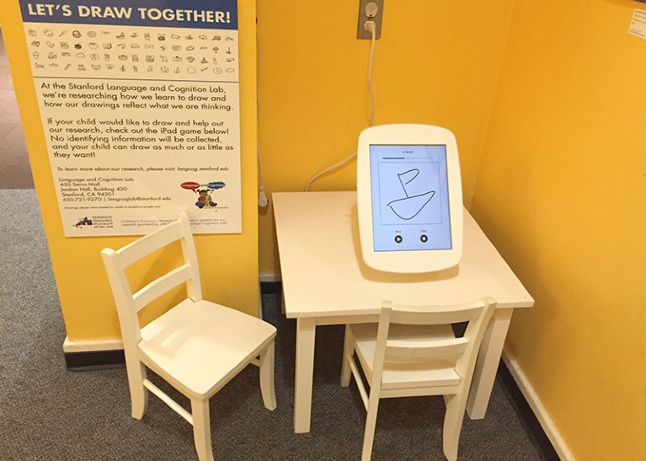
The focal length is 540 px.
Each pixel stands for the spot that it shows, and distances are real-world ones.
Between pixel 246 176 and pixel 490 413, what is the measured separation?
4.10ft

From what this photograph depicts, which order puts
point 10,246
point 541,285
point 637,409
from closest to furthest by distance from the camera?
1. point 637,409
2. point 541,285
3. point 10,246

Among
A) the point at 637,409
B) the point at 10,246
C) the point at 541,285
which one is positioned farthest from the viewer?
the point at 10,246

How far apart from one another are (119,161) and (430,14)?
1.22 metres

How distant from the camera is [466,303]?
1479mm

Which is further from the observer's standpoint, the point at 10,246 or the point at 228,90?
the point at 10,246

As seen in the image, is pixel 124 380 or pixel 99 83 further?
pixel 124 380

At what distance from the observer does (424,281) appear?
1.77m

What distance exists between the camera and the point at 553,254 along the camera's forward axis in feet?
5.96

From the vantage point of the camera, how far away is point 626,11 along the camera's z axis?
147 centimetres

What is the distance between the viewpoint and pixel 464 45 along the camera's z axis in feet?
6.80

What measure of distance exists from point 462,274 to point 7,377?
1.74m

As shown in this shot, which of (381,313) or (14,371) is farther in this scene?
(14,371)

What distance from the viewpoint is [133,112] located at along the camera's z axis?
1626mm

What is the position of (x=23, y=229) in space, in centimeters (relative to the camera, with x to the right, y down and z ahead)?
(-165, 0, 299)

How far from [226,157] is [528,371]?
134cm

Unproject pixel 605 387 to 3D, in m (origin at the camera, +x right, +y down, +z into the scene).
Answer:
(0.82, 0.46, 1.58)

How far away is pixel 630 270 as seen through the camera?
147 cm

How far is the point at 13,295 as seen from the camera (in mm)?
2500

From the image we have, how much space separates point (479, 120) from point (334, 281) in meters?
1.01

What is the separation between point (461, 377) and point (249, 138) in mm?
996

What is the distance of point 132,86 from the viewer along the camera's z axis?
62.4 inches

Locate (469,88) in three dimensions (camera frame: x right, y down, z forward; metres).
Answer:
(0.58, -0.57, 2.16)
